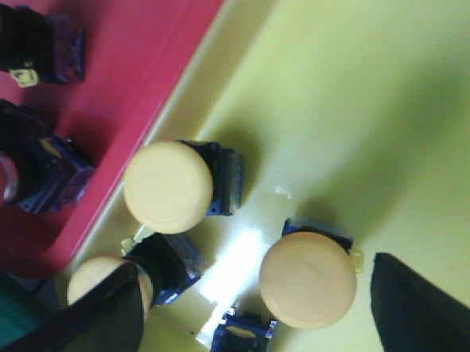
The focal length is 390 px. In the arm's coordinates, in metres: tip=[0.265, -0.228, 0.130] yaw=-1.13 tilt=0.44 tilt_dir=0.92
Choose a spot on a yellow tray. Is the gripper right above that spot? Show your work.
Yellow tray: pixel (363, 109)
Going straight down, the gripper lands at: (287, 258)
Offset right in the image: about 0.036 m
Offset up in the image: about 0.074 m
Image right, in the arm's axes = (cos(yaw), sin(yaw)) = (cos(-1.13), sin(-1.13)) = (0.427, -0.904)
Image up, in the arm's axes = (-sin(yaw), cos(yaw)) = (0.904, 0.427)
Move = offset right * image right + offset up * image up = 0.036 * (0.427, -0.904) + 0.074 * (0.904, 0.427) = (0.082, -0.001) m
Target = tip + move = (0.265, -0.228) + (0.082, -0.001) = (0.347, -0.229) m
Length of the move = sqrt(0.082^2 + (-0.001)^2) = 0.082 m
Lined up (within 0.02 m)? 0.082 >= 0.02, so no
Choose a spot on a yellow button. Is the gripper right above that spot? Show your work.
Yellow button: pixel (308, 284)
Going straight down, the gripper lands at: (287, 258)
Offset right in the image: about 0.009 m
Offset up in the image: about -0.010 m
Image right, in the arm's axes = (cos(yaw), sin(yaw)) = (cos(-1.13), sin(-1.13)) = (0.427, -0.904)
Image up, in the arm's axes = (-sin(yaw), cos(yaw)) = (0.904, 0.427)
Move = offset right * image right + offset up * image up = 0.009 * (0.427, -0.904) + (-0.010) * (0.904, 0.427) = (-0.005, -0.012) m
Target = tip + move = (0.265, -0.228) + (-0.005, -0.012) = (0.260, -0.240) m
Length of the move = sqrt((-0.005)^2 + (-0.012)^2) = 0.013 m
Lined up (within 0.02 m)? 0.013 < 0.02, so yes
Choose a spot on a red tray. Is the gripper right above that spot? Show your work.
Red tray: pixel (141, 43)
Going straight down, the gripper lands at: (287, 258)
Offset right in the image: about -0.091 m
Offset up in the image: about 0.120 m
Image right, in the arm's axes = (cos(yaw), sin(yaw)) = (cos(-1.13), sin(-1.13)) = (0.427, -0.904)
Image up, in the arm's axes = (-sin(yaw), cos(yaw)) = (0.904, 0.427)
Move = offset right * image right + offset up * image up = -0.091 * (0.427, -0.904) + 0.120 * (0.904, 0.427) = (0.070, 0.134) m
Target = tip + move = (0.265, -0.228) + (0.070, 0.134) = (0.335, -0.094) m
Length of the move = sqrt(0.070^2 + 0.134^2) = 0.151 m
Lined up (within 0.02 m)? 0.151 >= 0.02, so no
